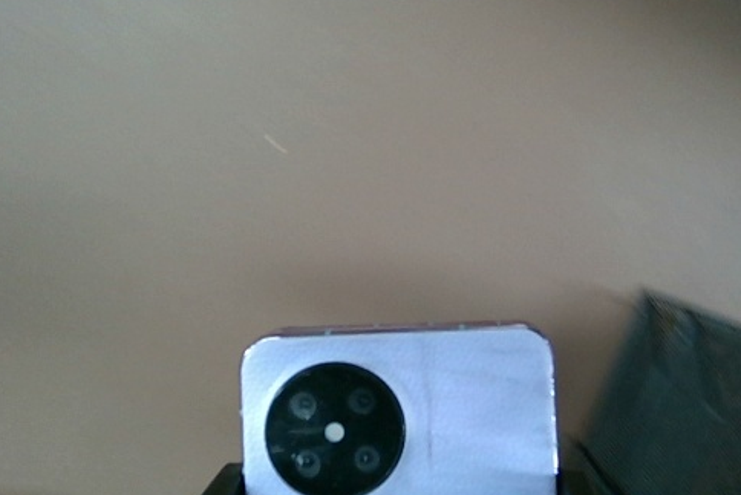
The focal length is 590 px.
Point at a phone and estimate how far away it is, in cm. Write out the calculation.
Position in the image: (401, 455)
Endpoints: (247, 487), (555, 479)
Span in pixels = sqrt((555 - 247)^2 + (487 - 479)^2) = 308 px
Actual span: about 7.4 cm
Depth = focal length * actual span / span in pixels = 590 * 7.4 / 308 = 14.2 cm
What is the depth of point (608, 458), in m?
0.495
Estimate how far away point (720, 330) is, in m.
0.495
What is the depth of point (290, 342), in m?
0.145
